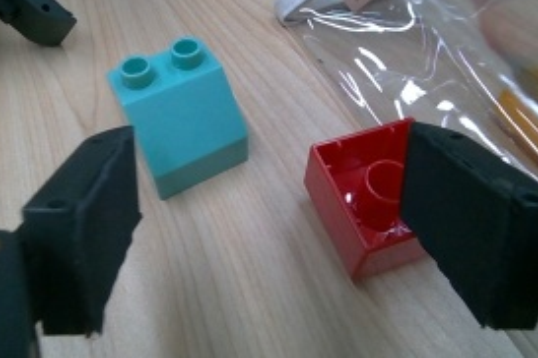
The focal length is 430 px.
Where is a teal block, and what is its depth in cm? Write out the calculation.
Location: (172, 89)
Edge pixels: (156, 53), (210, 176)
Span in the image = sqrt((210 - 156)^2 + (176 - 53)^2) = 134 px
True span ≈ 4.1 cm
Distance from the camera = focal length * true span / span in the image = 430 * 4.1 / 134 = 13.2 cm
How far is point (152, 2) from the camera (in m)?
0.201
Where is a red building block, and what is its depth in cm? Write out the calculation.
Location: (355, 162)
Edge pixels: (353, 134), (391, 268)
Span in the image = sqrt((391 - 353)^2 + (268 - 134)^2) = 139 px
True span ≈ 3.6 cm
Distance from the camera = focal length * true span / span in the image = 430 * 3.6 / 139 = 11.1 cm
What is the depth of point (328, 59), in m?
0.170
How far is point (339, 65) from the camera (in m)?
0.168
